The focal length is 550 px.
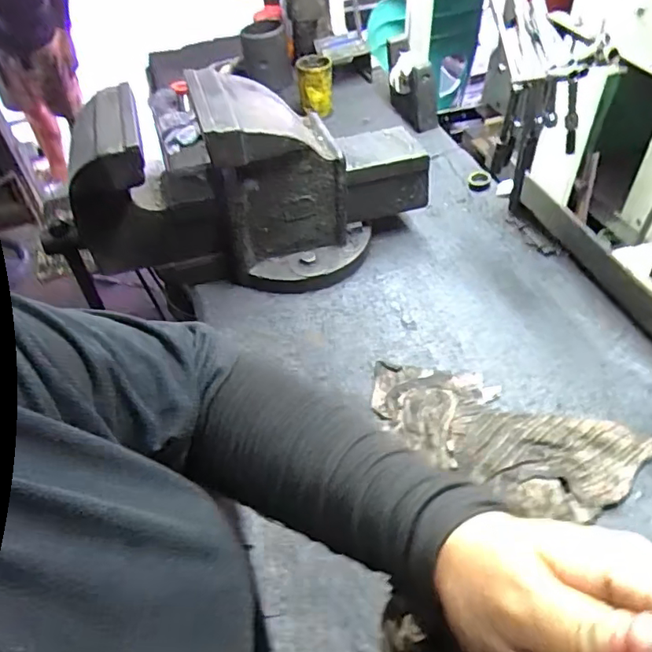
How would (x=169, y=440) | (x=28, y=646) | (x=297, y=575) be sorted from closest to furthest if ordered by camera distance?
(x=28, y=646)
(x=169, y=440)
(x=297, y=575)

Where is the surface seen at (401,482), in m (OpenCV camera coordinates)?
(0.035, 0.073, 0.257)

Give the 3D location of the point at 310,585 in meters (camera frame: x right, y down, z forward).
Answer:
(-0.016, 0.265, 0.559)

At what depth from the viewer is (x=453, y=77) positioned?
2.196 meters

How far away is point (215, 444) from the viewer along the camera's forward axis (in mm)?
312

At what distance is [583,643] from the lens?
15.8 centimetres

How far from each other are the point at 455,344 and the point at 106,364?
0.565 m

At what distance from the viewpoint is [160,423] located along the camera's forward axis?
310 millimetres

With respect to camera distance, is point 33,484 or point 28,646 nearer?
point 28,646

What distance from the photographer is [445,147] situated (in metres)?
1.165

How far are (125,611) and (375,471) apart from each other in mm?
125

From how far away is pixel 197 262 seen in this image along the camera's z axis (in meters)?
0.833

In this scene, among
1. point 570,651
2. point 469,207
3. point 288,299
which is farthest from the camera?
point 469,207

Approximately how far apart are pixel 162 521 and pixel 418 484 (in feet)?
0.412

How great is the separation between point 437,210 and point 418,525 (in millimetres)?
835

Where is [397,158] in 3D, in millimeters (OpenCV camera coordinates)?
(112, -262, 854)

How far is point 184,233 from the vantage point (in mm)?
801

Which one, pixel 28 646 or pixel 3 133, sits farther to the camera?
pixel 3 133

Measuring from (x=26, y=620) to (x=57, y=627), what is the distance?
0.50 inches

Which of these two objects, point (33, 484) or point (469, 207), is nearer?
point (33, 484)

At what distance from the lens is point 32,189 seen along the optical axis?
2.367 metres

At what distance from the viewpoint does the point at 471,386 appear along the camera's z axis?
70.4 cm

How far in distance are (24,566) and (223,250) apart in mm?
653
